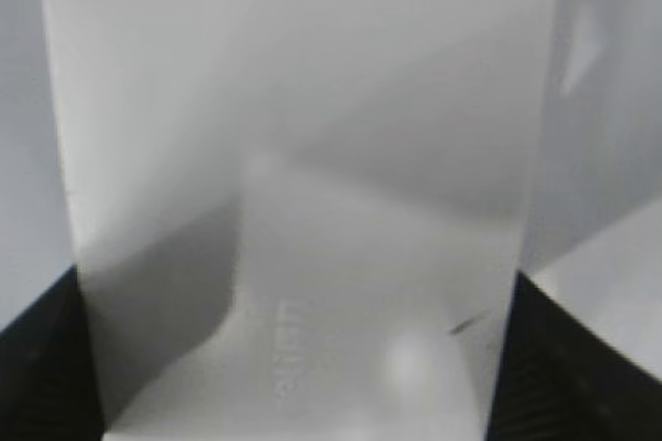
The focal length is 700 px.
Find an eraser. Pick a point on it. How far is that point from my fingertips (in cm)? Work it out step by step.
Where the fingertips would meet: pixel (291, 303), depth ≈ 12.1 cm
Eraser: pixel (295, 125), depth ≈ 9.5 cm
Ahead = object depth - fingertip depth = 9.5 - 12.1 = -2.6 cm
Right of the fingertips ≈ 0.1 cm
Down from the fingertips ≈ -3.0 cm
Total distance = √(ahead² + right² + down²) = √((-2.6)² + 0.1² + (-3.0)²) = 4.0 cm
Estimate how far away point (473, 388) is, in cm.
11.1
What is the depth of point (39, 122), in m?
0.118
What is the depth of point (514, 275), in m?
0.100
